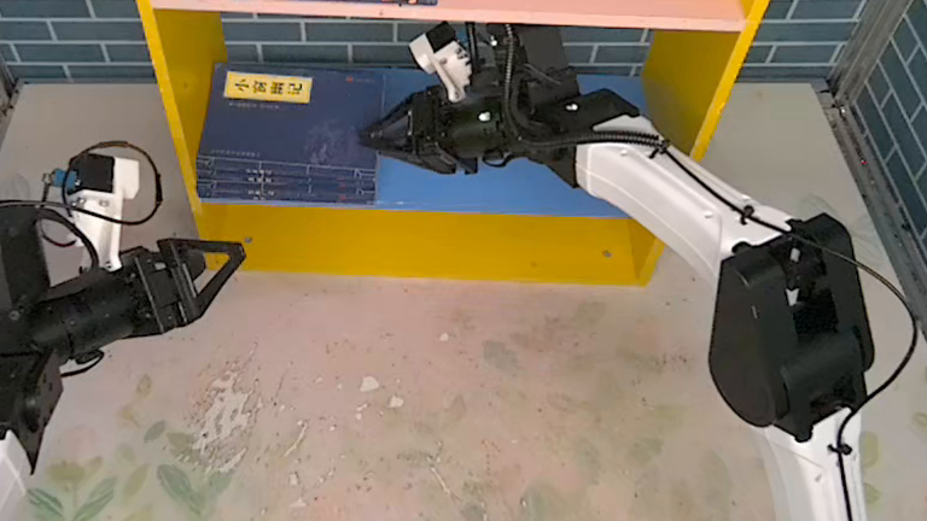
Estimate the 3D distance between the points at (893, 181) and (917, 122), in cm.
9.7
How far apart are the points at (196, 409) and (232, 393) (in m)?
0.040
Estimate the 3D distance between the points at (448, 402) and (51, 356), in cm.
46.9
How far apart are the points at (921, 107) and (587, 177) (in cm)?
63.9
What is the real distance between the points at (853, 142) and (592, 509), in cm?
69.2
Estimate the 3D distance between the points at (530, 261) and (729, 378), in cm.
43.9
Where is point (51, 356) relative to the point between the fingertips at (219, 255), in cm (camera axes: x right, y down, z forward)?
-8.1, 5.1, -16.4
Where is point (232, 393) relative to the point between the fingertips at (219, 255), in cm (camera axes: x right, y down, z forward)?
-2.3, 16.8, 19.2
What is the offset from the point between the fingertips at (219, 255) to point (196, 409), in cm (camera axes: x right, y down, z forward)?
-5.9, 18.2, 18.1
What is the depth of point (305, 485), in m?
0.885
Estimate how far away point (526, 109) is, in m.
0.795
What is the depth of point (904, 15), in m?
1.160
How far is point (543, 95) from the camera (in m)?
0.796
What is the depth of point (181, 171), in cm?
91.2
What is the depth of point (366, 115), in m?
0.958
